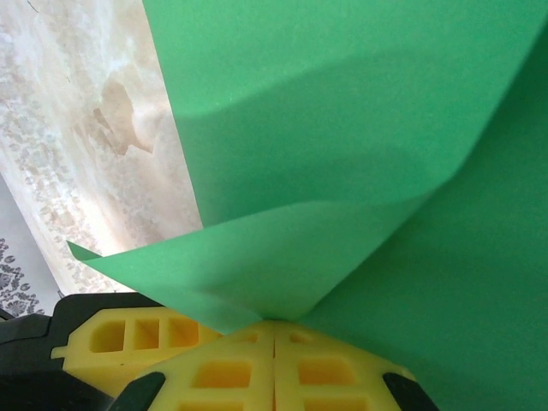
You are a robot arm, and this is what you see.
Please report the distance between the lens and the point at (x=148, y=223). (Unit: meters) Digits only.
0.149

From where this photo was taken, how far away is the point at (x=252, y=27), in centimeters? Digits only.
6.6

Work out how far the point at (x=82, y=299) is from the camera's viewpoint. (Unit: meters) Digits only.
0.112

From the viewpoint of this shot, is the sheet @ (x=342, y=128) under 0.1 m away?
Yep.

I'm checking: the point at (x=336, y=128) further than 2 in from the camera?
Yep.

